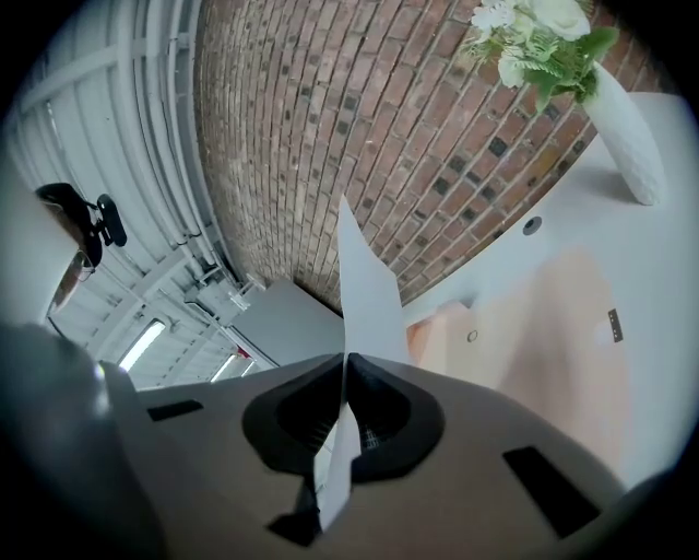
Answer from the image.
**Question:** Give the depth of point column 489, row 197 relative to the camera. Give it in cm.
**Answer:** It's about 35.5 centimeters away.

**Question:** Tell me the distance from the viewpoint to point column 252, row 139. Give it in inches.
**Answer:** Its depth is about 22.9 inches.

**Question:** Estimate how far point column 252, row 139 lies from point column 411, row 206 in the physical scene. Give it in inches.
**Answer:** roughly 30.7 inches

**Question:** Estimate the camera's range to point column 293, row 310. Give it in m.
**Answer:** Estimated at 1.062 meters.

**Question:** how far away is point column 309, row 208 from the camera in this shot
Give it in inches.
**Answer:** Looks like 28.2 inches.

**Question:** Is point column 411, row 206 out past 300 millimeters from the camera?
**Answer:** Yes

